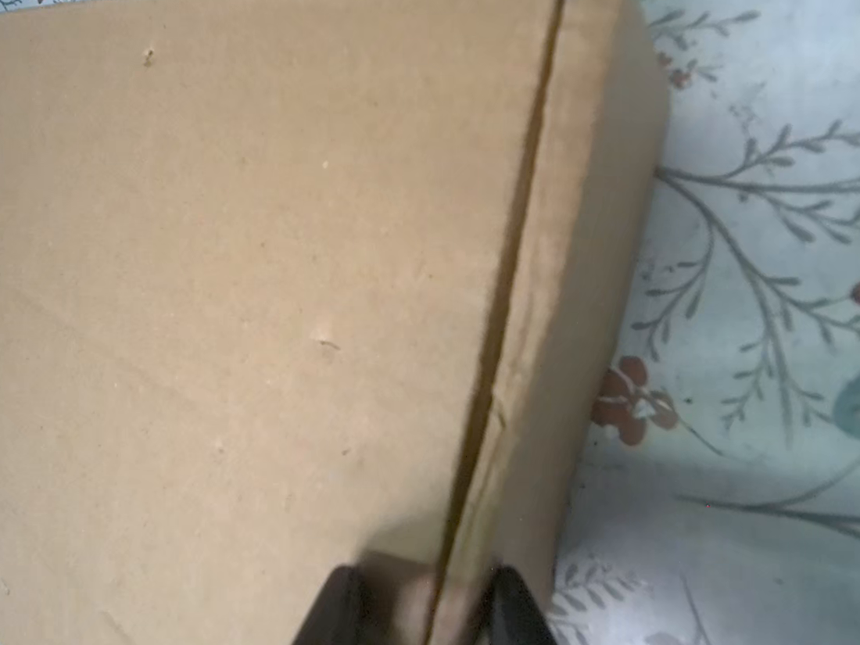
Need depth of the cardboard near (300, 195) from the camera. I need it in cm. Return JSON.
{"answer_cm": 10.7}
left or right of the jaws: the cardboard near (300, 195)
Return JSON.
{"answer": "left"}
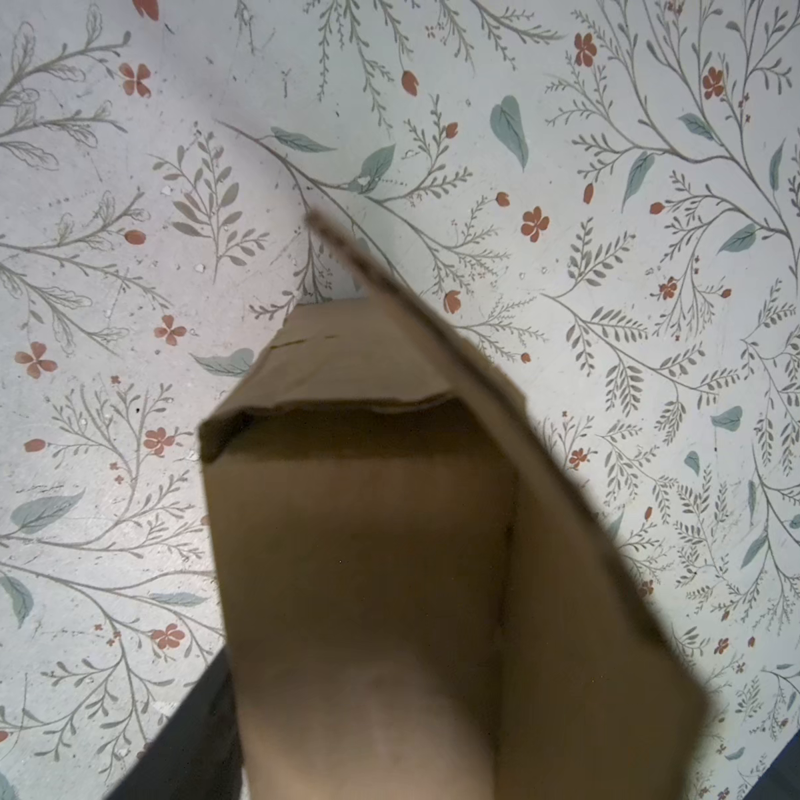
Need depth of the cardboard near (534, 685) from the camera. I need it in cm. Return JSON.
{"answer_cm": 7.2}
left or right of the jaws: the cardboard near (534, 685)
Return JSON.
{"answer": "right"}
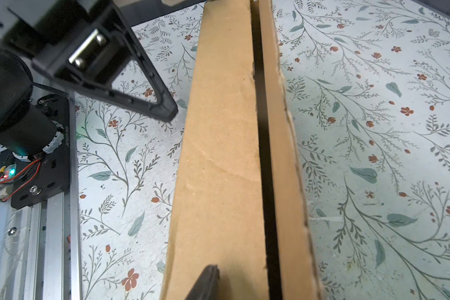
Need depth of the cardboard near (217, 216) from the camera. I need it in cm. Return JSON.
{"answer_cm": 11.6}
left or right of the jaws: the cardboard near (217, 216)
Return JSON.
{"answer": "left"}
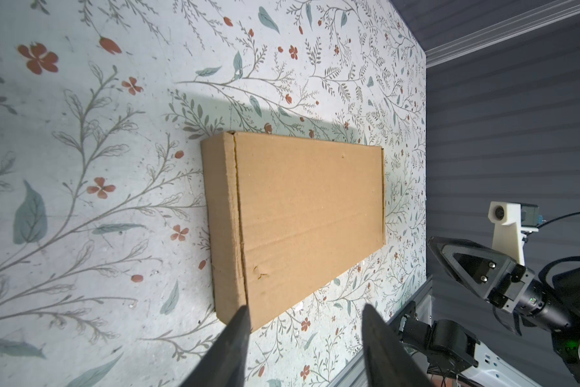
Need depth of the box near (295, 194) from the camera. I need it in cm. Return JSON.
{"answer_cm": 22.2}
